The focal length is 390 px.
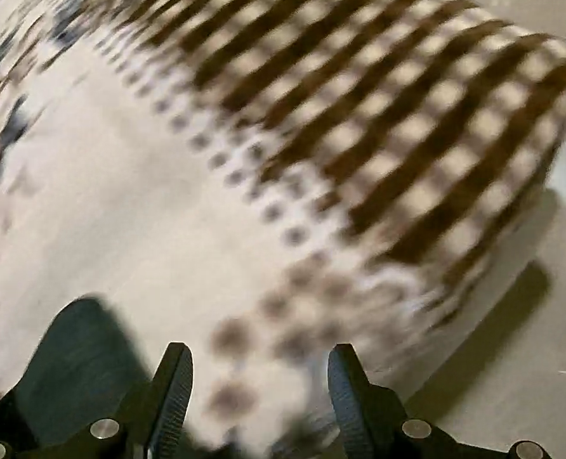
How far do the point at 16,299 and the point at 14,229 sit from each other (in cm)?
6.3

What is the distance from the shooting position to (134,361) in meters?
0.220

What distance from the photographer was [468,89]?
0.679 ft

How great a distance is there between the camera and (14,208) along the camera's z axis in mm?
285

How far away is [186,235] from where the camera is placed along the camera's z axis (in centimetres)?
23.6

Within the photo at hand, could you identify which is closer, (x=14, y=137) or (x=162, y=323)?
(x=162, y=323)

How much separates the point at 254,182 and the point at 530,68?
19.5cm

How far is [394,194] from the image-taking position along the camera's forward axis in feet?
0.673

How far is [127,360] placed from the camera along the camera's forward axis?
221 mm

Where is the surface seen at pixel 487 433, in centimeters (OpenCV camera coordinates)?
(32.1, 30.5, 48.0)

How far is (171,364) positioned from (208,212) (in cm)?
14.6

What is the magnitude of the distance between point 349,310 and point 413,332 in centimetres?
3.7

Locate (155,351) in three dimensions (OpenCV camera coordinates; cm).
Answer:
(-7.7, 7.4, 22.0)

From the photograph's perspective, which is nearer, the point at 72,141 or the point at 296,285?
the point at 296,285

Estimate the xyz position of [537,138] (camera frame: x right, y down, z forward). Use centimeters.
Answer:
(14.9, -5.6, 18.9)

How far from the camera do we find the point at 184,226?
23.8 cm

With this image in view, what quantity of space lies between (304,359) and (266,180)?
0.349ft

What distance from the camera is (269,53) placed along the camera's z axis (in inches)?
9.77

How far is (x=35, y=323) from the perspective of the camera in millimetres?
251

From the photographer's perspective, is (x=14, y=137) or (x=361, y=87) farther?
(x=14, y=137)

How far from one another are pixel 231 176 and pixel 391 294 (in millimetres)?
119
